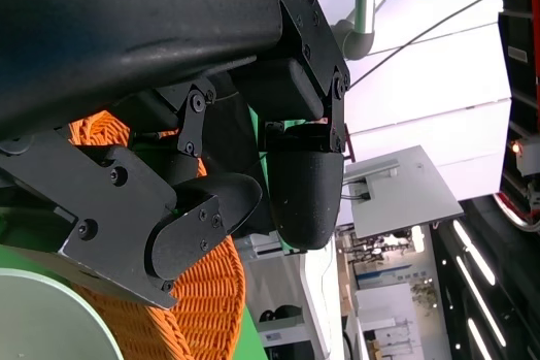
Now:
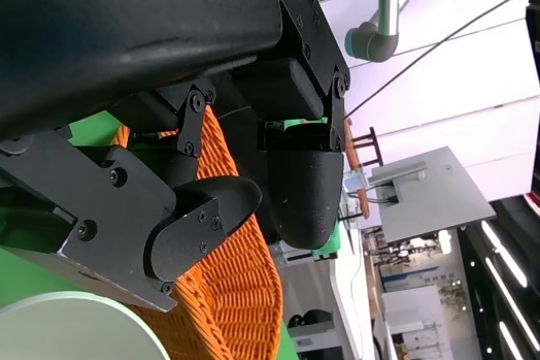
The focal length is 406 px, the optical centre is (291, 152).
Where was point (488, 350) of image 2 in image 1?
[457, 346]
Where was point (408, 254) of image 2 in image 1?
[382, 252]
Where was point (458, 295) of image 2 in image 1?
[429, 293]
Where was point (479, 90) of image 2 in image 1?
[452, 91]
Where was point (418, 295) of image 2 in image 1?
[391, 292]
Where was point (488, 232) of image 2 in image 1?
[460, 231]
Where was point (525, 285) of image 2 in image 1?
[493, 283]
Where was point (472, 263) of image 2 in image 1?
[444, 262]
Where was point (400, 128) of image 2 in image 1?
[375, 126]
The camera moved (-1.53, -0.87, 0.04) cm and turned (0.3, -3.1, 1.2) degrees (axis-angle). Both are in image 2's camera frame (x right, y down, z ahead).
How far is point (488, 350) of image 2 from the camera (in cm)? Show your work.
In image 1: (457, 346)
Lens distortion: small
Without the rotation = (457, 346) rotated by (-0.3, 3.1, -1.2) degrees = (488, 350)
Disparity in x = 488 - 488 = 0 px, too small to triangulate
Depth: about 532.7 cm
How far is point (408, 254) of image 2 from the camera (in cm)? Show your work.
In image 1: (382, 252)
Lens distortion: small
Without the rotation = (382, 252) rotated by (-0.3, 3.1, -1.2) degrees = (408, 253)
Disparity in y = 253 - 254 = -1 px, too small to triangulate
Depth: about 539.7 cm
